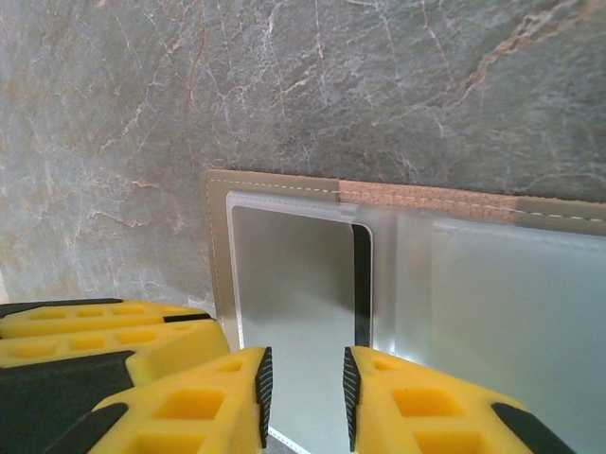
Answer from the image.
Question: The gripper needs to line up with the silver-grey card seen at (294, 284); what side-to-side move does that take? Reply in plain English.
Answer: The off-center distance of the silver-grey card seen at (294, 284) from the gripper centerline is 0.5 cm left.

Question: How far forward until the jaws are level with the silver-grey card seen at (294, 284)? Reply in plain English.
Answer: The silver-grey card seen at (294, 284) lies ahead of the gripper tips, along the gripper axis, by 3.6 cm.

